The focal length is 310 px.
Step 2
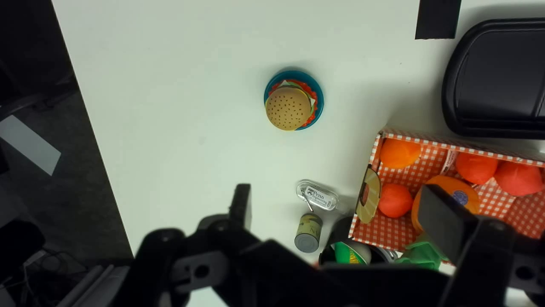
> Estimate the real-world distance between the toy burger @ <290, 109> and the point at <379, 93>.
14.2 centimetres
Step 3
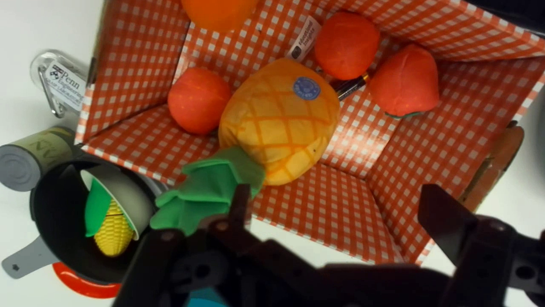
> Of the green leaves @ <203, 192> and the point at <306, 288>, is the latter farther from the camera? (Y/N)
N
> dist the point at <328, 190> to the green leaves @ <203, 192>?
12.7 centimetres
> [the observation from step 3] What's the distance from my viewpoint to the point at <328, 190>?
27.8 centimetres
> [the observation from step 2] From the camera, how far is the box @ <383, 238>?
48.0 centimetres
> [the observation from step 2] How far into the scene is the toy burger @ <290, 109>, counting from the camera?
45.5 centimetres
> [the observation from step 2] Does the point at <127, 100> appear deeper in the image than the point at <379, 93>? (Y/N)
Y
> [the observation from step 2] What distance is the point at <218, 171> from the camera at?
61.7 centimetres
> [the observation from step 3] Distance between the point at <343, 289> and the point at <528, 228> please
36.8 centimetres
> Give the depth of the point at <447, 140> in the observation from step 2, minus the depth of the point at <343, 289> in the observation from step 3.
37.8 centimetres
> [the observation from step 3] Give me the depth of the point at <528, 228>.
33.7 centimetres
